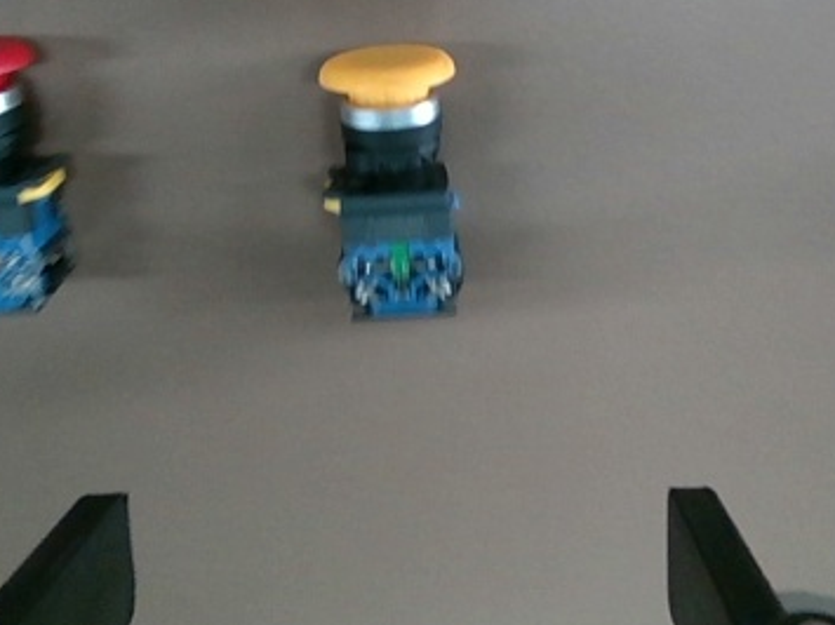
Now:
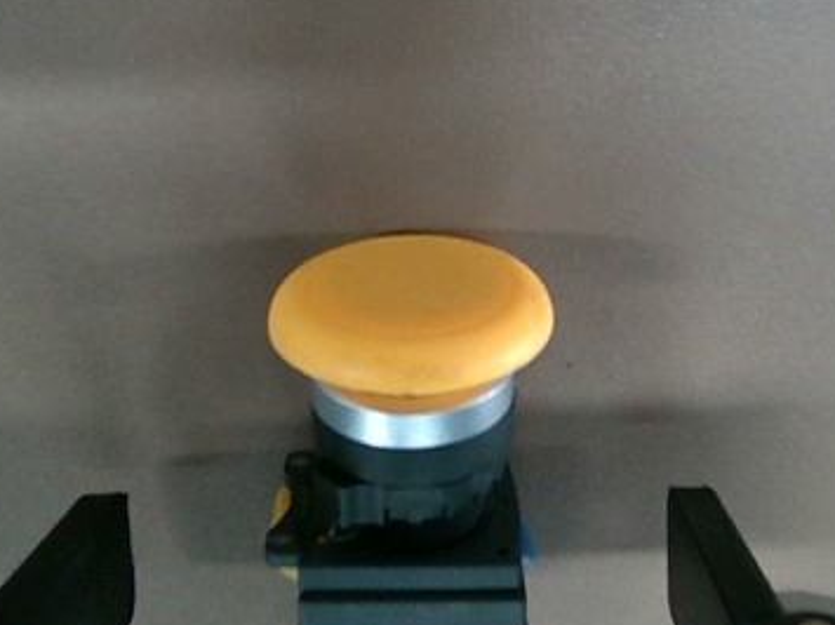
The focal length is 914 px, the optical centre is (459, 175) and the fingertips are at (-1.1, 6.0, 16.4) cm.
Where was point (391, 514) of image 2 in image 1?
[383, 166]
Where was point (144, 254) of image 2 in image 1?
[246, 64]
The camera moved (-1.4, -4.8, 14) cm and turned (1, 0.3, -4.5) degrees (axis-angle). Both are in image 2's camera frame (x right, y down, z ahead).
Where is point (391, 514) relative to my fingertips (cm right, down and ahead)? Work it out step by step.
Match in image 1: (383, 166)
Lens distortion: small
With the camera's turn undone = (383, 166) rotated by (-1, -0.3, 4.5) degrees = (379, 176)
Shift in y = 176 − 514 = -338 px
Pixels from centre = 176 − 175 = 1 px
Depth = (focal length × move down − pixels from centre × move ahead) ÷ shift = (914 × (-4.8) − 1 × 14) ÷ (-338) = (-4387.2 − 14) ÷ (-338) = -4401.2 ÷ (-338) = 13.0 cm
Right of the camera = (x − centre x) × depth ÷ focal length = (391 − 459) × 13.0 ÷ 914 = -1.0 cm
Down from the camera = (y − centre y) × depth ÷ focal length = (514 − 175) × 13.0 ÷ 914 = 4.8 cm
From the fingertips = (right, down, depth) − fingertips = (-1.0, 4.8, 13.0) − (-1.1, 6.0, 16.4) = (0.1, -1.2, -3.4) cm
Between the fingers? maybe
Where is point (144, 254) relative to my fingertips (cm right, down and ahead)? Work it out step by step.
Match in image 1: (246, 64)
Lens distortion: small
With the camera's turn undone = (246, 64) rotated by (-1, -0.3, 4.5) degrees = (250, 63)
Shift in y = 63 − 254 = -191 px
Pixels from centre = 63 − 175 = -112 px
Depth = (focal length × move down − pixels from centre × move ahead) ÷ shift = (914 × (-4.8) − (-112) × 14) ÷ (-191) = (-4387.2 − (-1568)) ÷ (-191) = -2819.2 ÷ (-191) = 14.8 cm
Right of the camera = (x − centre x) × depth ÷ focal length = (144 − 459) × 14.8 ÷ 914 = -5.1 cm
Down from the camera = (y − centre y) × depth ÷ focal length = (254 − 175) × 14.8 ÷ 914 = 1.3 cm
From the fingertips = (right, down, depth) − fingertips = (-5.1, 1.3, 14.8) − (-1.1, 6.0, 16.4) = (-4.0, -4.7, -1.6) cm
Between the fingers? no
